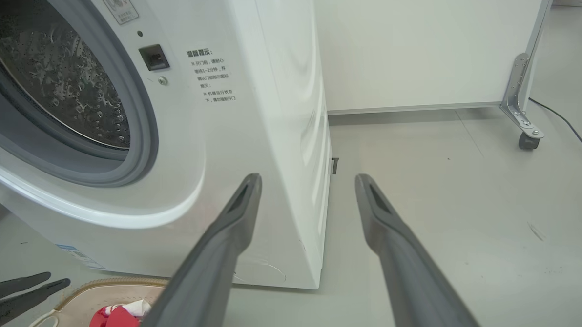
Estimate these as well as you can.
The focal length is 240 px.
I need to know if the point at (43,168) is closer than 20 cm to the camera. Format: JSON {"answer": false}
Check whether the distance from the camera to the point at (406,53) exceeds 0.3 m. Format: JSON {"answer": true}
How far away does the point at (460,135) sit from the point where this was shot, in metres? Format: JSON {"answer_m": 0.736}
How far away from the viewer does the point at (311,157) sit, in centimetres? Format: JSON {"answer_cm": 40.2}
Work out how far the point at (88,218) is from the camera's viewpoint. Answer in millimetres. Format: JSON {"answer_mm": 386}
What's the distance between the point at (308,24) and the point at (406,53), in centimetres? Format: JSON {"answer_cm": 43.7}
